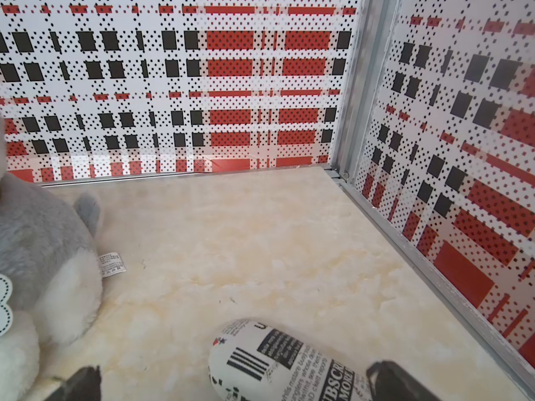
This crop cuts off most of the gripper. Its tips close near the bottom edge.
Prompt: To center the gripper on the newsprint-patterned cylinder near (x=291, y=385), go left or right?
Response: right

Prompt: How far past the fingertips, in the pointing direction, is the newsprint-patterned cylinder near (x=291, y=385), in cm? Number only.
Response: 4.8

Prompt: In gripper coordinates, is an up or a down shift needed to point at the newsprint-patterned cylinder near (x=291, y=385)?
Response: down

